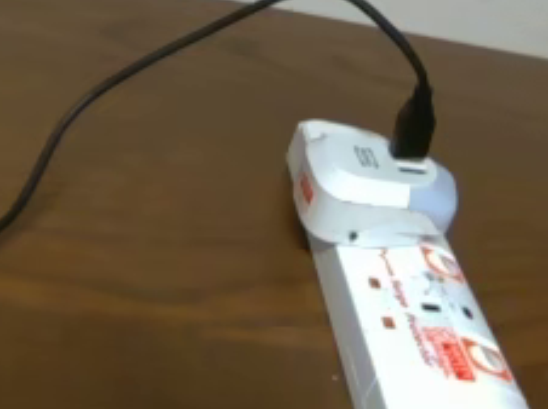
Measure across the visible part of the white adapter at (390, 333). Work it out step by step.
Physical size ≈ 5.9 cm
Opposite edges: (341, 350), (476, 304)
Size in pixels = √((476 - 341)² + (350 - 304)²) = 143 px
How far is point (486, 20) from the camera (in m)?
0.645
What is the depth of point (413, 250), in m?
0.341
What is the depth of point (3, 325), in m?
0.303
